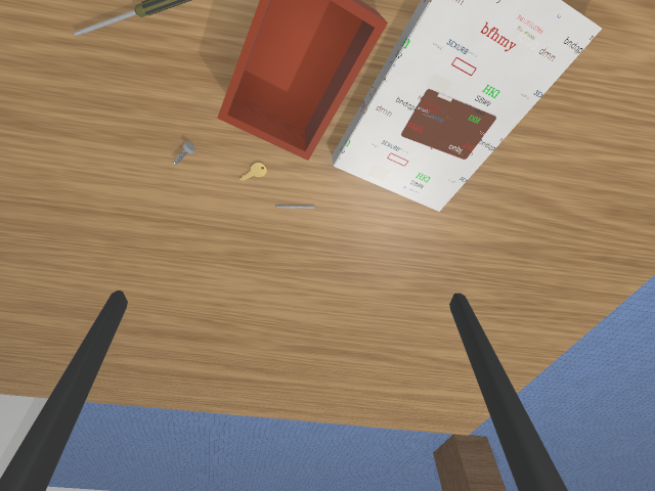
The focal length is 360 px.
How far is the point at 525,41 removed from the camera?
1.177 feet

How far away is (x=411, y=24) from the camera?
0.352m

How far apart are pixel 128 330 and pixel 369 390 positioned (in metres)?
0.540

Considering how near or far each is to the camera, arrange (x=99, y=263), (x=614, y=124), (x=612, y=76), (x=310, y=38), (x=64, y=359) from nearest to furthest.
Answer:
(x=310, y=38), (x=612, y=76), (x=614, y=124), (x=99, y=263), (x=64, y=359)

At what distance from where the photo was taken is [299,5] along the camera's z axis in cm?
34.3

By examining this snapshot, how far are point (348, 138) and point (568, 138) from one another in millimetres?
264

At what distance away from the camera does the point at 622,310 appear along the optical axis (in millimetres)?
1832

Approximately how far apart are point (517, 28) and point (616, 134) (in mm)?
207

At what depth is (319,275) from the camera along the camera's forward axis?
0.591 meters

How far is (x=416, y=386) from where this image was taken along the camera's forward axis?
84.0 centimetres

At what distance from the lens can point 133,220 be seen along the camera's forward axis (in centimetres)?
49.8

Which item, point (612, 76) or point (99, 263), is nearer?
point (612, 76)

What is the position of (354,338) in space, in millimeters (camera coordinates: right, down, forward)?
(50, 179, 709)

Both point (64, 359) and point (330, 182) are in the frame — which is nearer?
point (330, 182)

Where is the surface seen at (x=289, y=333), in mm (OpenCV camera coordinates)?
(-76, 170, 693)

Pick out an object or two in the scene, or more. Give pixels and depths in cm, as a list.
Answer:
- card [447, 125]: 40.7 cm
- bin [299, 69]: 38.0 cm
- bolt [186, 150]: 41.9 cm
- key [255, 171]: 45.5 cm
- screwdriver [138, 10]: 32.7 cm
- book [466, 69]: 37.1 cm

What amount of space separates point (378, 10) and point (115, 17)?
0.834ft

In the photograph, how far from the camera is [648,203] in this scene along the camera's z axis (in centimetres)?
52.8
